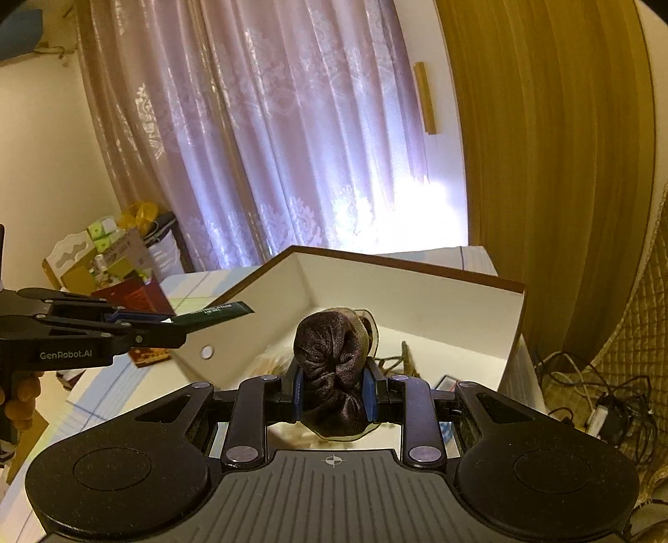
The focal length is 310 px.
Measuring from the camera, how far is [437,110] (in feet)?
2.220

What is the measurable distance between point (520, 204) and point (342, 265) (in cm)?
39.2

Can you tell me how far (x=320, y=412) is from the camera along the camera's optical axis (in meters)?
0.118

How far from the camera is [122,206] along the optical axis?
5.473 ft

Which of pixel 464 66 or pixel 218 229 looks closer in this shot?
pixel 464 66

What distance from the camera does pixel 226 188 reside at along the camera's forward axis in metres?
1.463

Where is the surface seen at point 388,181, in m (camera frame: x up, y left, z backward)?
(0.498, -0.256, -1.373)

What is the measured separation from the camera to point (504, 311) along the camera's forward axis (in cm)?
30.4

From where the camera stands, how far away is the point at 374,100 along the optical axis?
45.90 inches

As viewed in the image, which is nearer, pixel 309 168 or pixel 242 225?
pixel 309 168

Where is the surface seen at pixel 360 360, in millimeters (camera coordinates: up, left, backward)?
(-28, -11, -121)

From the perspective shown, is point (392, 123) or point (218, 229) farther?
point (218, 229)

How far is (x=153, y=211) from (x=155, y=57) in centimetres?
88.1

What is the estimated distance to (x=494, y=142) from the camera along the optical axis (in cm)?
46.7

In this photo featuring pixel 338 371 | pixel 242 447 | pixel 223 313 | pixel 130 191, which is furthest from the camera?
pixel 130 191

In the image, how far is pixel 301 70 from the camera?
3.761 ft

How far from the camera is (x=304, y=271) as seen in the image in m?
0.494

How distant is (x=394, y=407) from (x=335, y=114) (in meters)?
1.404

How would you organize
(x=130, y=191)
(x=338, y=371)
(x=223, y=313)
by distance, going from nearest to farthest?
1. (x=338, y=371)
2. (x=223, y=313)
3. (x=130, y=191)

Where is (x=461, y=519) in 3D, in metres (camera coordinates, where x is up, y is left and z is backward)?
(-0.038, -0.021, -0.038)

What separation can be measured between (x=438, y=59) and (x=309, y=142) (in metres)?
0.954

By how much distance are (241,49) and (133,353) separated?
1366 mm

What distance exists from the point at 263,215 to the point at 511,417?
1583 millimetres
